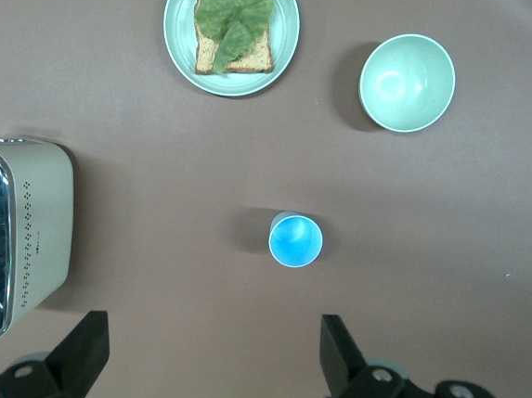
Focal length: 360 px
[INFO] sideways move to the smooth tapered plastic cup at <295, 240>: 0.103m to the right.
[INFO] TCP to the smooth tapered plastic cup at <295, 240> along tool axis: 0.414m.
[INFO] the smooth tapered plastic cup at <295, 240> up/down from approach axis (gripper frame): 0.043m down.
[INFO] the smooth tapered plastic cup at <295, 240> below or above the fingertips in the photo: Above.
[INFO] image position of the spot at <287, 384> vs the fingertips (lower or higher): Lower.
